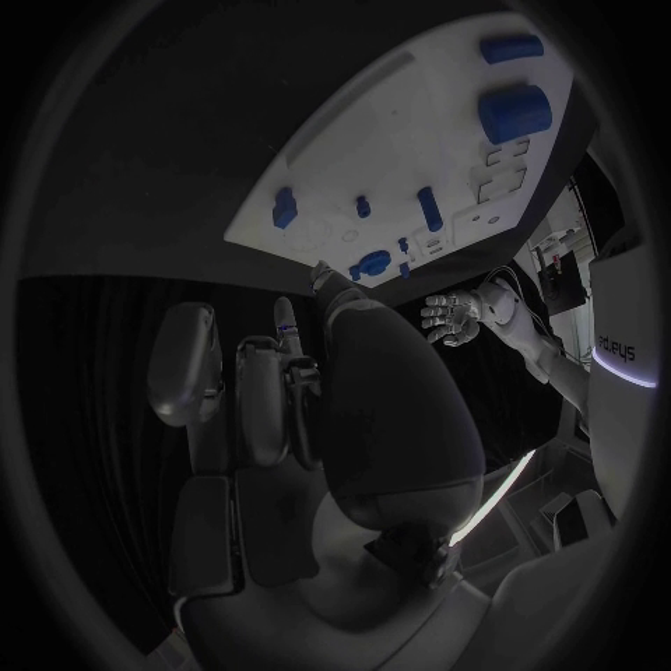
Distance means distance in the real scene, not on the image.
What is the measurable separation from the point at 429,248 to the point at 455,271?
0.283 meters

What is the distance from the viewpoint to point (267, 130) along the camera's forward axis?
10.1 centimetres

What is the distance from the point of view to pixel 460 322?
40.4 centimetres

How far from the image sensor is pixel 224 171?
118 millimetres

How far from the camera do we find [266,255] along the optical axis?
24.9 cm

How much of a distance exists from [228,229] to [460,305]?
1.612ft

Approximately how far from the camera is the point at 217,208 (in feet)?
0.490

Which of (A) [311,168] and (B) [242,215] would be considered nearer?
(A) [311,168]

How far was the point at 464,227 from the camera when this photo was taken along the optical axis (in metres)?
0.247

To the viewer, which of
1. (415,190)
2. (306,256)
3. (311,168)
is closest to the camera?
(311,168)

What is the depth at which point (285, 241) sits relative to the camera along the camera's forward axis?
0.226 m

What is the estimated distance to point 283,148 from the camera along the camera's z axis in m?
0.115

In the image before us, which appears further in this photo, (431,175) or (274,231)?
(274,231)

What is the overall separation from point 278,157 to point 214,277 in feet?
0.660

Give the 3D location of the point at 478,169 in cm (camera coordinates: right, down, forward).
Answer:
(16.6, -14.7, 14.1)

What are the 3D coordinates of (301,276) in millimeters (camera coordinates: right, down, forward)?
(-53, -86, 339)

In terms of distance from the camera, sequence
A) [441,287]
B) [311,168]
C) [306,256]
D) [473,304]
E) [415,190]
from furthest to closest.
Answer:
1. [441,287]
2. [473,304]
3. [306,256]
4. [415,190]
5. [311,168]

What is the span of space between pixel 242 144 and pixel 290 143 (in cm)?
3.6

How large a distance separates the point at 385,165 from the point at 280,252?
164 mm

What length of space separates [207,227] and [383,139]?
180mm

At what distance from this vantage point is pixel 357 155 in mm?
119

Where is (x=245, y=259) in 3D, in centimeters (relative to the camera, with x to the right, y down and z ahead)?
(-11.9, -8.4, 24.2)
